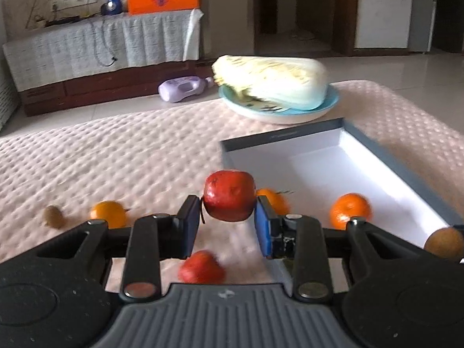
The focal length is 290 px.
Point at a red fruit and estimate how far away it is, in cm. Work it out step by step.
Position in the image: (229, 199)
Opposite edges: (203, 196), (255, 196)
Apparent size = 255 − 203 = 52 px
True size ≈ 2.7 cm
Distance = focal length × true size ÷ apparent size = 290 × 2.7 ÷ 52 = 15.1 cm
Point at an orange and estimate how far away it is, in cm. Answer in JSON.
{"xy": [349, 206], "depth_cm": 24.1}
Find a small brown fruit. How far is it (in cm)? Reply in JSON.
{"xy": [445, 243], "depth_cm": 9.9}
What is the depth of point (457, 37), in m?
2.967
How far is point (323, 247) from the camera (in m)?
0.079
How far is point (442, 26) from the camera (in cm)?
287.7
